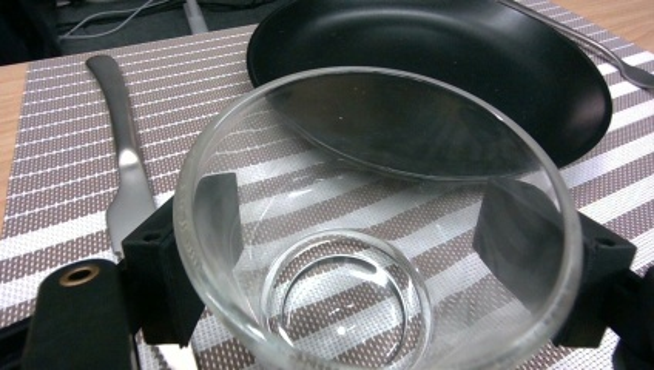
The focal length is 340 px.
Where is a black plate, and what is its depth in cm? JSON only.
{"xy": [469, 42], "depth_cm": 24.6}
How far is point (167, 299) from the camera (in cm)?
6.7
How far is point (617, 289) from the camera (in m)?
0.064
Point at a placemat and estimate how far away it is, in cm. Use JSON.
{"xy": [184, 73], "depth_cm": 22.6}
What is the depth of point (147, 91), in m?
0.212
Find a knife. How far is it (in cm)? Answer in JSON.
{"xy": [133, 207], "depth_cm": 15.3}
